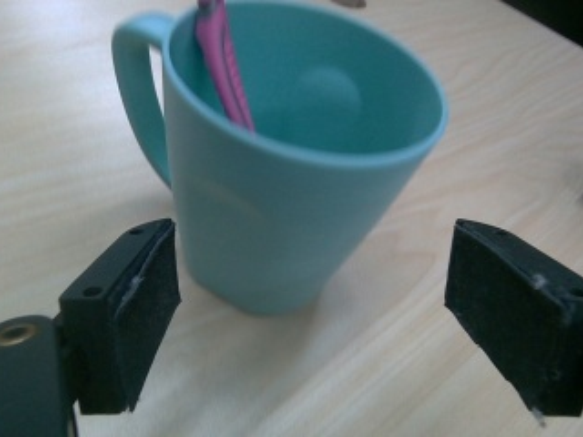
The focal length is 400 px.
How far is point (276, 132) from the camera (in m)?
0.18
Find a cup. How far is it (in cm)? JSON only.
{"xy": [285, 190], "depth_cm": 10.6}
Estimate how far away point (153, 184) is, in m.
0.21
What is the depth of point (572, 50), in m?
0.46
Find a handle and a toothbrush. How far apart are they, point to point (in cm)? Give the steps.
Handle: at (143, 31), depth ~ 13.2 cm
Toothbrush: at (212, 30), depth ~ 12.3 cm
Offset across the image ~ 2.5 cm
Depth offset = 13.2 - 12.3 = 0.9 cm
Straight-line distance = sqrt(offset across the image**2 + depth offset**2) = sqrt(2.5**2 + 0.9**2) = 2.7 cm
